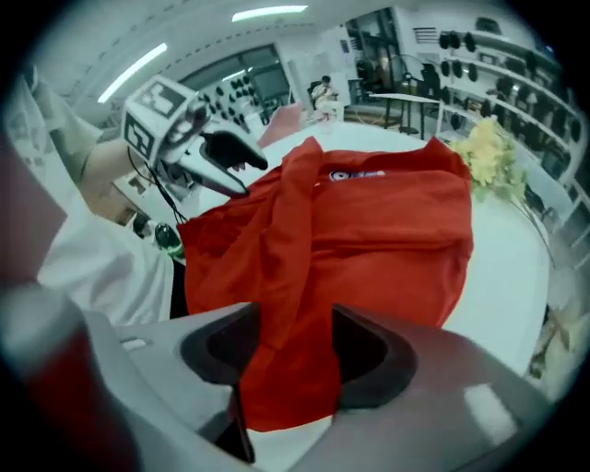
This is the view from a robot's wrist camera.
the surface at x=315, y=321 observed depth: 115 mm
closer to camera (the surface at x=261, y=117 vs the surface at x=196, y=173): the surface at x=196, y=173
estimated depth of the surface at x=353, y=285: 121 mm
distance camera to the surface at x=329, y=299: 122 mm
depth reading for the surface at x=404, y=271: 111 mm
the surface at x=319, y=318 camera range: 115 mm
